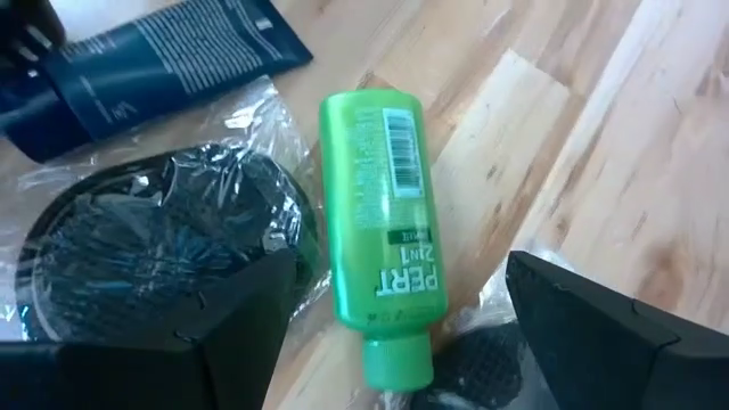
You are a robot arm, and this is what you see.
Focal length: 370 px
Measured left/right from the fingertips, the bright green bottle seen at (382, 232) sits 0.5 centimetres to the left.
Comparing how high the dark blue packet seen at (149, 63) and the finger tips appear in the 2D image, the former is higher.
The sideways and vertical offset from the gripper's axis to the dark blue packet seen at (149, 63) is 8.2 centimetres to the left and 5.9 centimetres up.
